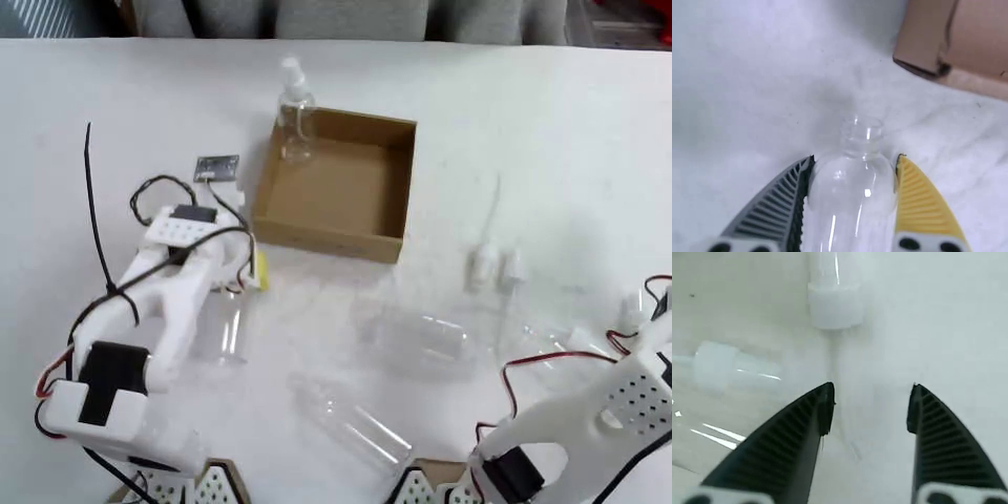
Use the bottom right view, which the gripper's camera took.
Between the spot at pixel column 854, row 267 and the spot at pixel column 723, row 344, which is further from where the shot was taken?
the spot at pixel column 723, row 344
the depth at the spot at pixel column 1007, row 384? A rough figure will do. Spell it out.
fifteen centimetres
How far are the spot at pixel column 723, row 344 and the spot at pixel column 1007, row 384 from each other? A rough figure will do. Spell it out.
fourteen centimetres
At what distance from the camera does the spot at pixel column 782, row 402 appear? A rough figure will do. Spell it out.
eighteen centimetres
